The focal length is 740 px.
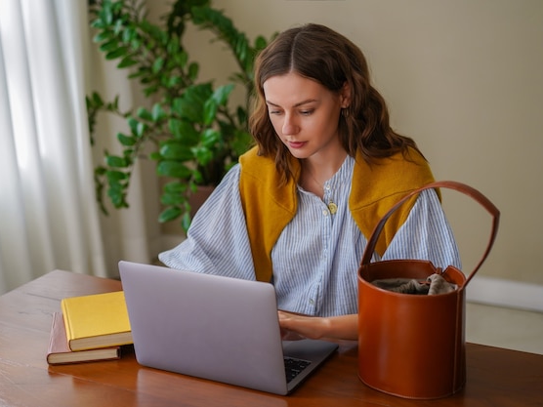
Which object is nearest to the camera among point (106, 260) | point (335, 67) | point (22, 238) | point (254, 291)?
point (254, 291)

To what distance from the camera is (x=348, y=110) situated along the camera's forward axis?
69.3 inches

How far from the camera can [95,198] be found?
333cm

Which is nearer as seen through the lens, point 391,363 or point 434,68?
point 391,363

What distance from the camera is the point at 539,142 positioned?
3063mm

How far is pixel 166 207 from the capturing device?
4.05 metres

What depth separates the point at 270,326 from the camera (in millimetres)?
1251

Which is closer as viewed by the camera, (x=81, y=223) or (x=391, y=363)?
(x=391, y=363)

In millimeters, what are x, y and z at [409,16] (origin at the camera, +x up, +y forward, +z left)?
(798, 3147, -588)

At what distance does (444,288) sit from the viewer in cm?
126

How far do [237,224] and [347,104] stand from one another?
1.31ft

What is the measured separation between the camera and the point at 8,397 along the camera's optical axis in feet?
4.35

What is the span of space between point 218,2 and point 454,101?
1218 millimetres

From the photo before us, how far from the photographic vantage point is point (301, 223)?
1.81 metres

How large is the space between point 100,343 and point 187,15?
239cm

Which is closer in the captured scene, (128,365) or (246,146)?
(128,365)

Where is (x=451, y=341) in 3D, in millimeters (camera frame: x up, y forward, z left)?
(-226, 1215, -296)

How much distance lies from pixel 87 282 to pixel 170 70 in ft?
5.13

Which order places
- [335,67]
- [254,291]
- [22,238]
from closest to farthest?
[254,291] → [335,67] → [22,238]

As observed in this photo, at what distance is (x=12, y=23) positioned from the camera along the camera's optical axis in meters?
2.84

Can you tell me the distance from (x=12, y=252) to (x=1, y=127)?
1.75 ft

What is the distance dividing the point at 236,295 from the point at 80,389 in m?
0.36

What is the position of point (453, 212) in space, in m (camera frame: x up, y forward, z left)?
(-0.04, 3.30, -0.81)
